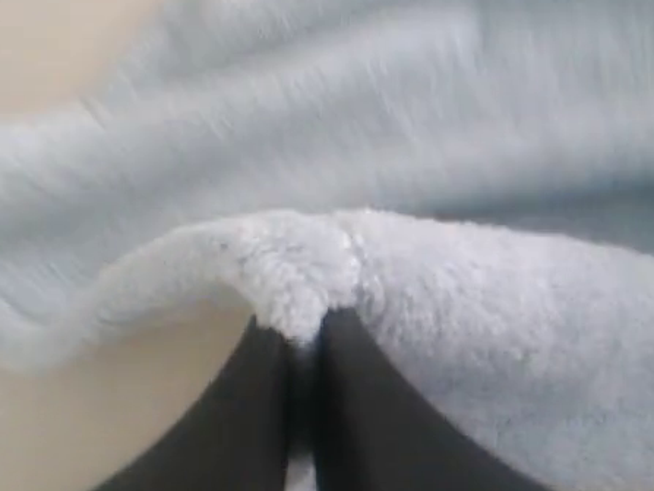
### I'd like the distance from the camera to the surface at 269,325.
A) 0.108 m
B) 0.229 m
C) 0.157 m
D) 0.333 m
A)

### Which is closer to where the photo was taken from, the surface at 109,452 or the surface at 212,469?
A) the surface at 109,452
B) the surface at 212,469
B)

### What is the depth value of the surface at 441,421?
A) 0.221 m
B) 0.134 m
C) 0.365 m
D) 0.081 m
D)

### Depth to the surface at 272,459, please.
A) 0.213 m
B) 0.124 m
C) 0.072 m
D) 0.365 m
C)

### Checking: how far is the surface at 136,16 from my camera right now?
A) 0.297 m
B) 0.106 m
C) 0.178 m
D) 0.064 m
A)

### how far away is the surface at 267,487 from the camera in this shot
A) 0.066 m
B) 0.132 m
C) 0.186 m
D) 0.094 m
A)

